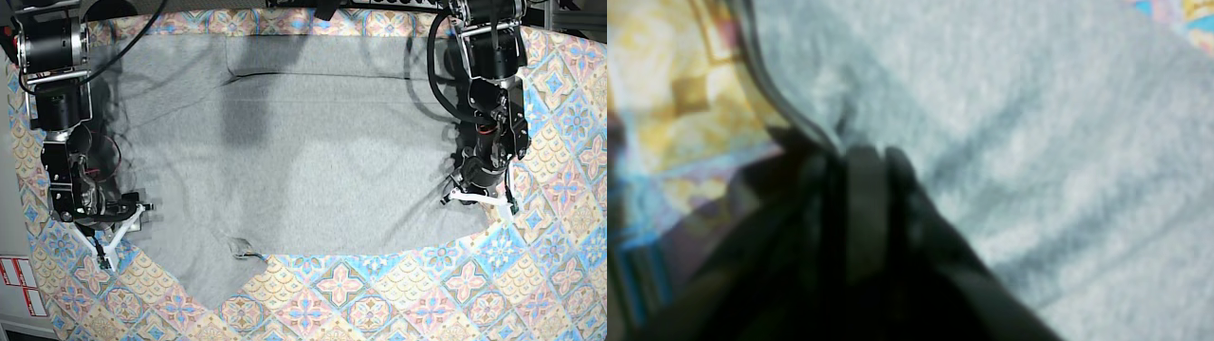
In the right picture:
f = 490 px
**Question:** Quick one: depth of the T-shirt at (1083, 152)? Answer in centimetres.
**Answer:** approx. 16cm

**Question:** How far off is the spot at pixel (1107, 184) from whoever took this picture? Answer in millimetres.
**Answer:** approx. 164mm

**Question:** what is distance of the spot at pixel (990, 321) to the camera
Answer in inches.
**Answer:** approx. 3in

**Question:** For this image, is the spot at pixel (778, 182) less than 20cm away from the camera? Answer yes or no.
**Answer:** yes

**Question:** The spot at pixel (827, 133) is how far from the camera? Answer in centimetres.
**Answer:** approx. 11cm

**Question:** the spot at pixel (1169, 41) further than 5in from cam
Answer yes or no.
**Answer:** yes

